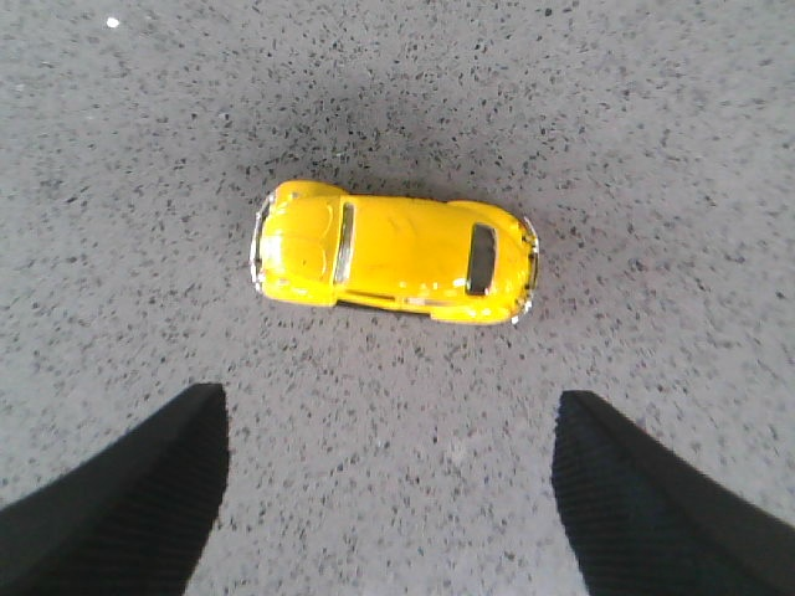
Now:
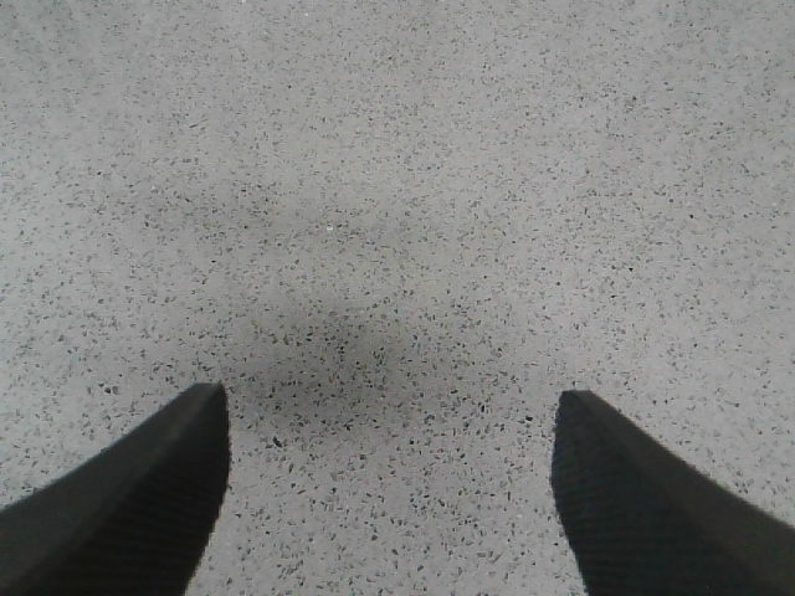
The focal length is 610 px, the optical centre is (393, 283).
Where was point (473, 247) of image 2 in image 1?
[467, 368]
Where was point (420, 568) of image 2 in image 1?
out of view
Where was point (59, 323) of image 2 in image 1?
out of view
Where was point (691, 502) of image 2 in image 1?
on the gripper
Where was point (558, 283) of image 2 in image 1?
hidden
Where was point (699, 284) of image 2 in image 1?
[778, 406]
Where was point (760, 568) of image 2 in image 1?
on the gripper
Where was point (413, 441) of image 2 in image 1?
out of view
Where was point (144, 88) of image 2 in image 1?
out of view
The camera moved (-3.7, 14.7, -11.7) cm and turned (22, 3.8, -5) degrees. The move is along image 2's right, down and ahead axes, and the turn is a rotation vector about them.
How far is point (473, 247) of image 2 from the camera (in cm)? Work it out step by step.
In image 1: (467, 368)
Lens distortion: small
Corrected for the turn = (467, 368) rotated by (-22, -3.8, 5) degrees = (413, 638)
Disparity in y = 638 − 247 = 391 px
Pixels from centre = 638 − 283 = 355 px
Depth = (focal length × move down − pixels from centre × move ahead) / disparity = (610 × 14.7 − 355 × (-11.7)) / 391 = (8967 − (-4153.5)) / 391 = 13120.5 / 391 = 33.6 cm
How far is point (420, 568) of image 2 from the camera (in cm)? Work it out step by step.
In image 1: out of view, so can't triangulate
Depth by eye ≈ 26.4 cm
